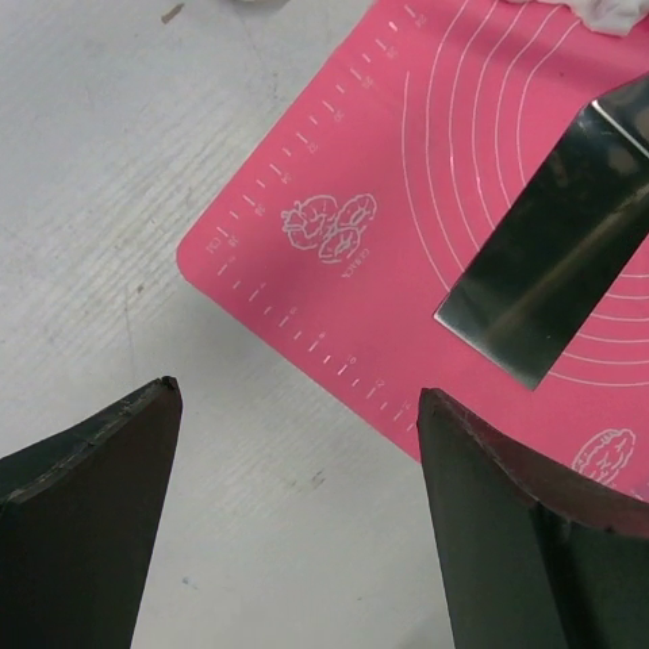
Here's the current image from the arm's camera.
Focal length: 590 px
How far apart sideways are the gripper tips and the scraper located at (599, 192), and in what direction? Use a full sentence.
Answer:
Measured left/right from the fingertips, the scraper located at (599, 192) sits 15.0 centimetres right.
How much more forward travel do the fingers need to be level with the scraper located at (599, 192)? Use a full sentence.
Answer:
In the gripper's forward direction, the gap from the tips to the scraper located at (599, 192) measures 16.6 centimetres.
